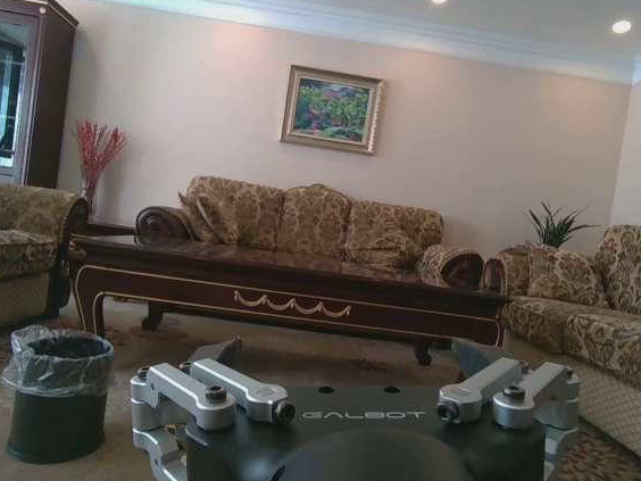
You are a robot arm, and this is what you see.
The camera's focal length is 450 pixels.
Q1. Quick one: depth of the table at pixel x=288, y=289? Give it in metres. A rough figure will do.
A1. around 1.7 m

Q2. Of the trash bin and the spot at pixel x=506, y=191, which is a longer way from the camera?
A2. the spot at pixel x=506, y=191

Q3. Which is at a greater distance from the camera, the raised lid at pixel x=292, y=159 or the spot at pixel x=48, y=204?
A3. not found

Q4. what depth is the spot at pixel x=322, y=1 at
Give it in metres. A rough figure will do.
A4. around 3.7 m

Q5. Estimate depth: the spot at pixel x=441, y=205. Give it in metres. A rough figure will do.
A5. around 3.8 m

